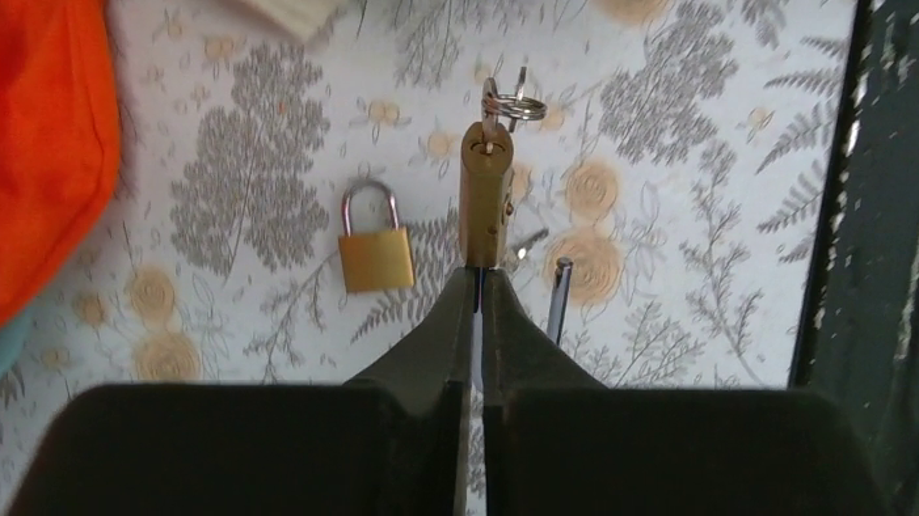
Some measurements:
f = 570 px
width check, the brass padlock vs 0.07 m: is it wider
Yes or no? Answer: No
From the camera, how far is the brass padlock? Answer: Approx. 0.290 m
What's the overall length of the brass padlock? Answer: Approx. 0.059 m
